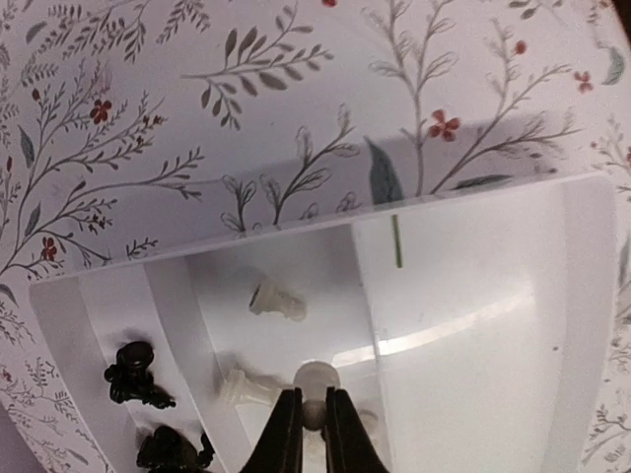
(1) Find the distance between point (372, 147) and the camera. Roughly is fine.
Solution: Around 134 millimetres
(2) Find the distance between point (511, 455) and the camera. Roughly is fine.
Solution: Around 150 millimetres
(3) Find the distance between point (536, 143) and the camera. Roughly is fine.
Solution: Around 124 millimetres
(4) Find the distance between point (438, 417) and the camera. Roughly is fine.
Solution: Around 149 millimetres
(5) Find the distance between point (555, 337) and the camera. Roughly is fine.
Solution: Around 136 millimetres
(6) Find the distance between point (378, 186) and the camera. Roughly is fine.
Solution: Around 136 millimetres
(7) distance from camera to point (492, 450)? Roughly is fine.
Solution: Around 150 millimetres
